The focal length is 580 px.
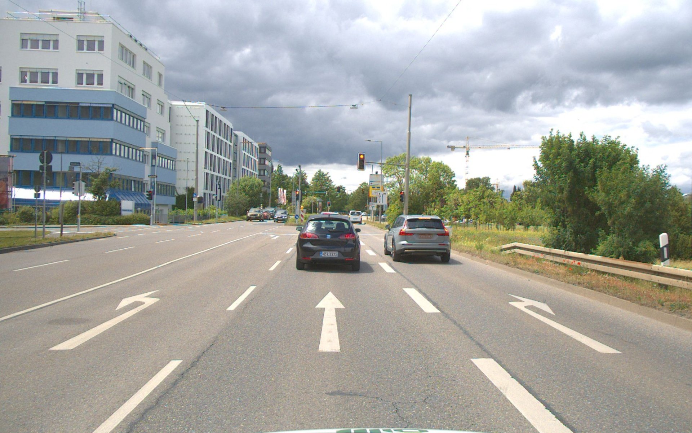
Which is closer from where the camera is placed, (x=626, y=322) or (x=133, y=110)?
(x=626, y=322)

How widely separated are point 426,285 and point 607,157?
5.93 m

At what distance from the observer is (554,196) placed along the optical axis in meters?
15.1

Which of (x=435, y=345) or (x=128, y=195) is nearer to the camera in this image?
(x=435, y=345)

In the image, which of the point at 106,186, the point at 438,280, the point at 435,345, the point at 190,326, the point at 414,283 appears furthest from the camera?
the point at 106,186

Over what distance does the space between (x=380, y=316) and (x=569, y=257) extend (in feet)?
24.0

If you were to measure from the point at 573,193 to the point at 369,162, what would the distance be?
33603 mm

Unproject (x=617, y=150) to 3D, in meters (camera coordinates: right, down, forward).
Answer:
(6.62, -1.49, 14.50)

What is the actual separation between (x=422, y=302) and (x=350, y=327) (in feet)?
8.67

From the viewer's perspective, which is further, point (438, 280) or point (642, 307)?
point (438, 280)

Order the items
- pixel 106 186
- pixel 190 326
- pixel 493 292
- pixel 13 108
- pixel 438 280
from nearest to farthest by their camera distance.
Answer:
pixel 190 326 < pixel 493 292 < pixel 438 280 < pixel 106 186 < pixel 13 108

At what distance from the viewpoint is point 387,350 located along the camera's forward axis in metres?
6.54

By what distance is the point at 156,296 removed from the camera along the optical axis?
10.5 metres

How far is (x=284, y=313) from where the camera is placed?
28.8ft

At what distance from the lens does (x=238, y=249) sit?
22.8m

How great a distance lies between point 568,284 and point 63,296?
9876 mm

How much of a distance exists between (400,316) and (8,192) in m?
33.4

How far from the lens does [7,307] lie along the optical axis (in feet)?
30.1

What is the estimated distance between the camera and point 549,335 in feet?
24.5

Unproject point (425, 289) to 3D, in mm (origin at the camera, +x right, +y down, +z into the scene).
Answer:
(1499, 1494, 11870)

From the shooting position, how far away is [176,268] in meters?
15.4

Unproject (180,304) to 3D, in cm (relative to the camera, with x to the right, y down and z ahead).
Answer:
(-285, 144, 968)

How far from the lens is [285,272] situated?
14825 millimetres
